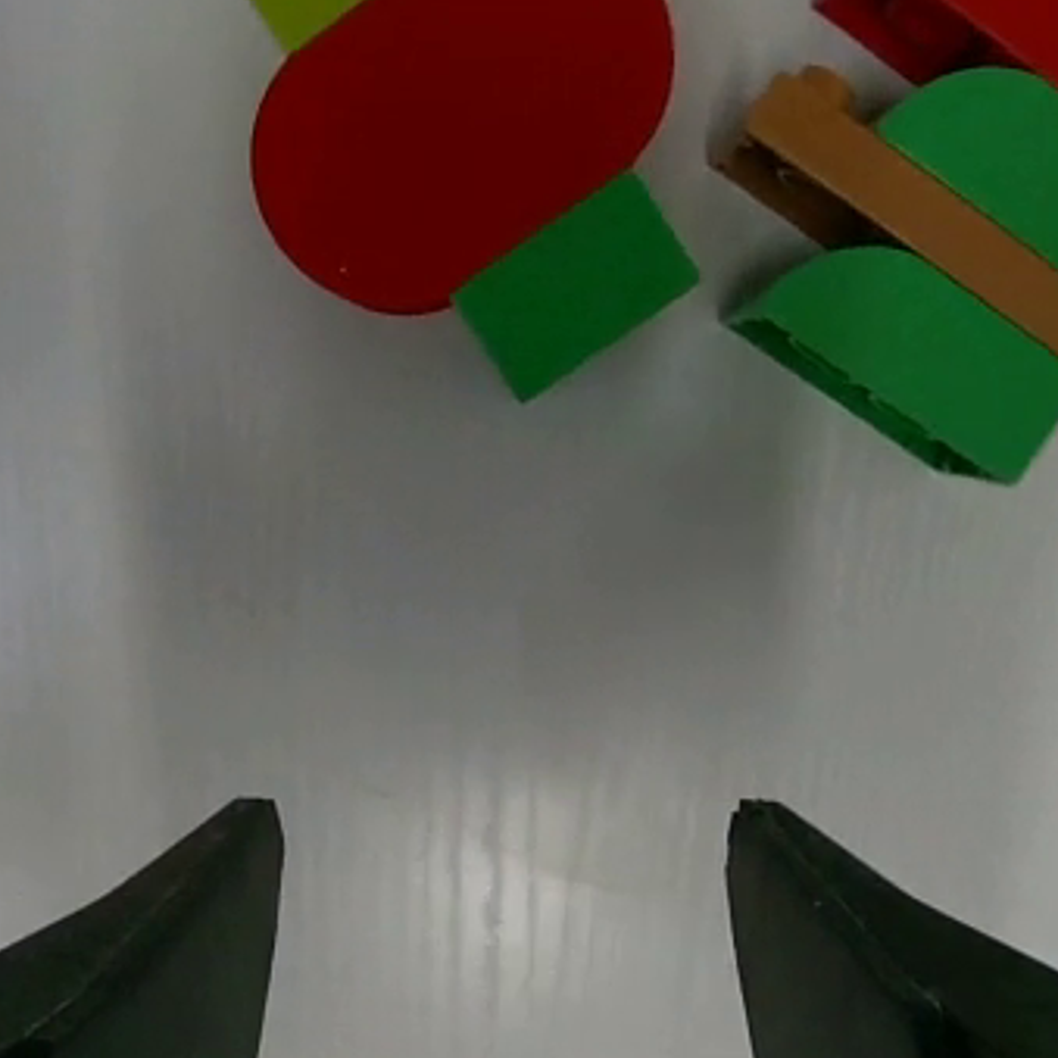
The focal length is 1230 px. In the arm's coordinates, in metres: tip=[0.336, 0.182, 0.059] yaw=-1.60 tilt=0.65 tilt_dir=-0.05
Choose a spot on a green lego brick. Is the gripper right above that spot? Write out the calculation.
Green lego brick: pixel (607, 266)
Where the gripper would land: (494, 705)
Gap right in the image ≈ 0.016 m
Gap up in the image ≈ 0.071 m
Image right, in the arm's axes = (cos(yaw), sin(yaw)) = (cos(-1.60), sin(-1.60)) = (-0.029, -1.000)
Image up, in the arm's axes = (-sin(yaw), cos(yaw)) = (1.000, -0.029)
Move = gap right · image right + gap up · image up = 0.016 · (-0.029, -1.000) + 0.071 · (1.000, -0.029) = (0.071, -0.018) m
New position = tip + move = (0.336, 0.182) + (0.071, -0.018) = (0.407, 0.164) m
Length of the move = √(0.071² + (-0.018)²) = 0.073 m
Lined up (within 0.02 m)? 0.073 ≥ 0.02, so no
